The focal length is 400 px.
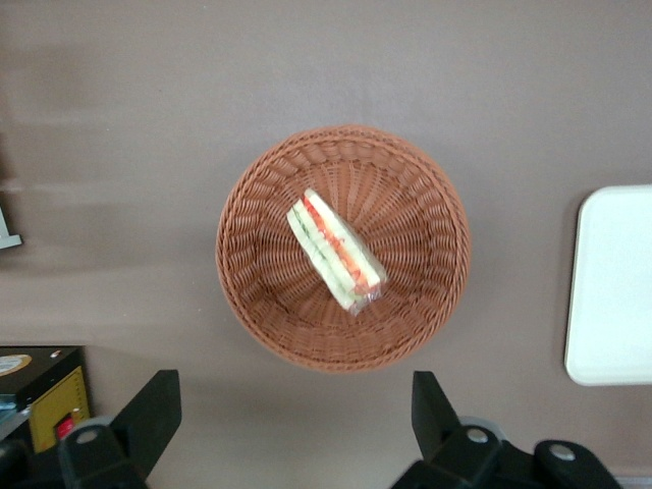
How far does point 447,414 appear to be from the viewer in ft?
0.381

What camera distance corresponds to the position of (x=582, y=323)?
521mm

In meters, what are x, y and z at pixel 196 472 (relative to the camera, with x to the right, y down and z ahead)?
(-0.198, 0.332, 0.586)

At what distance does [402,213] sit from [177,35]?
337 mm

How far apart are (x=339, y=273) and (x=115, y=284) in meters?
0.323

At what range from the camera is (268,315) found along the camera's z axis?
1.636 ft

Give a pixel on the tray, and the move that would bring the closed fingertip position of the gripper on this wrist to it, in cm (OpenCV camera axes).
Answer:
[615, 286], offset (38.5, -0.4, 34.7)

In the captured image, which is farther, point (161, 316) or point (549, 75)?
point (161, 316)

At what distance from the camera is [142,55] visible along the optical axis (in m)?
0.463

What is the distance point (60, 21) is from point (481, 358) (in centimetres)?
66.8

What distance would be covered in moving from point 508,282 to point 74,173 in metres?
0.572

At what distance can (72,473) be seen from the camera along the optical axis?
0.090 m

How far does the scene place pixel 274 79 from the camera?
0.466 m

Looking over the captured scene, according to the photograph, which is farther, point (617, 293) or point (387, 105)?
point (617, 293)

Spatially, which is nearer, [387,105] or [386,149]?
[386,149]

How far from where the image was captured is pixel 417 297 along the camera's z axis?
1.640 ft

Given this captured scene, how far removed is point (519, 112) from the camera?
46.9 centimetres

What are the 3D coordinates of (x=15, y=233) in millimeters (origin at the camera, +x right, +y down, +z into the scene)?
(-408, -21, 512)
